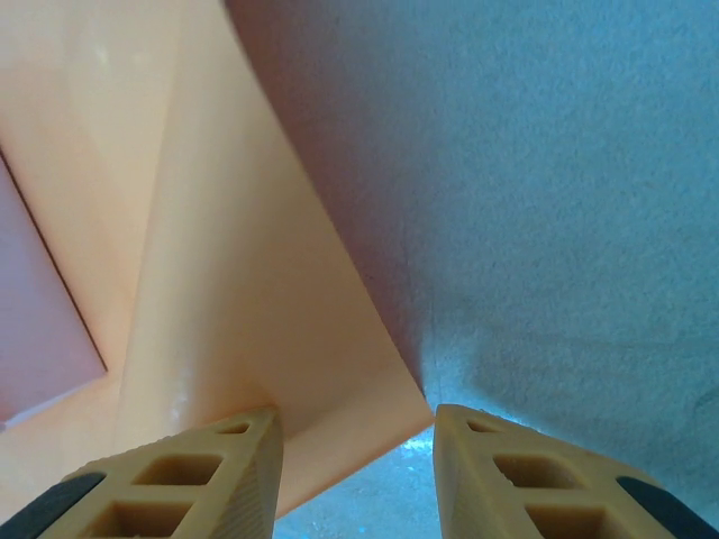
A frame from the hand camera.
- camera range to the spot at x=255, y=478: 73 mm
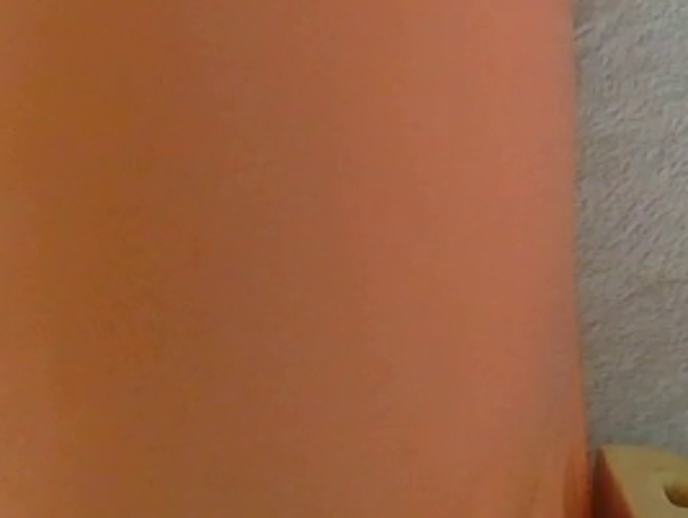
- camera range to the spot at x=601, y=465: 89 mm
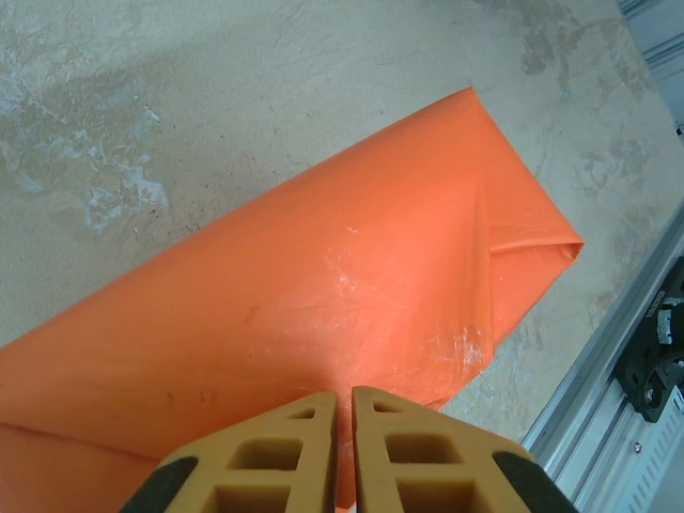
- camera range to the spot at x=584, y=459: 361 mm
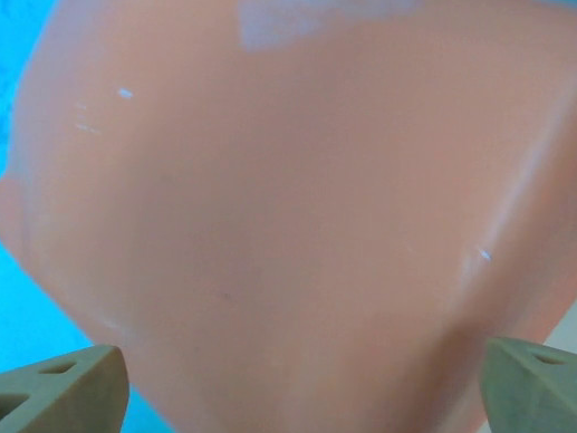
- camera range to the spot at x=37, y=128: 176 mm
